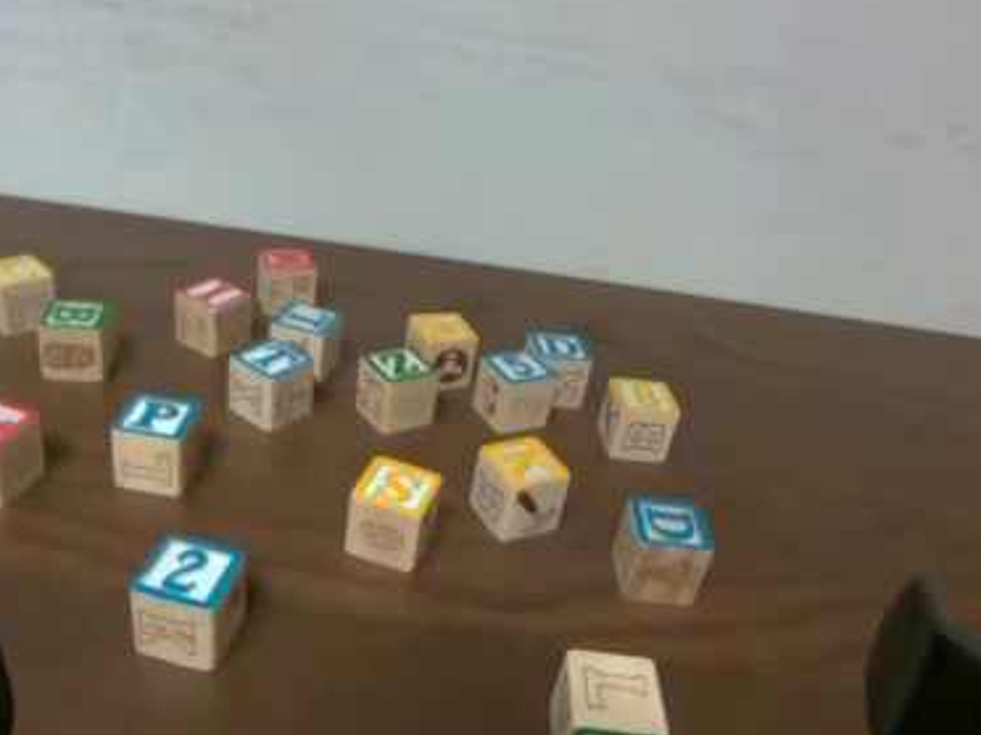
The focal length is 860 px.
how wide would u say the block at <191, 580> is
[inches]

1.5 inches.

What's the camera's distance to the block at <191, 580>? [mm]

283 millimetres.

